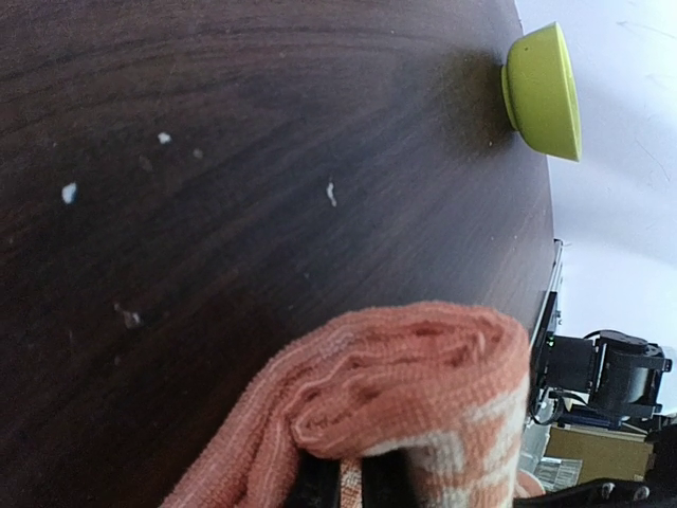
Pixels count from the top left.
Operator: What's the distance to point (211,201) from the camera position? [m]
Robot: 0.070 m
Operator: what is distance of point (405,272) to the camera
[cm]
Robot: 13.0 cm
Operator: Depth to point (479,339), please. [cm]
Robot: 7.3 cm
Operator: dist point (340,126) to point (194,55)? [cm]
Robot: 4.8 cm
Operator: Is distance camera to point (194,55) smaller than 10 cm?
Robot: yep
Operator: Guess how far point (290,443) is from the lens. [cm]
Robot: 7.0 cm
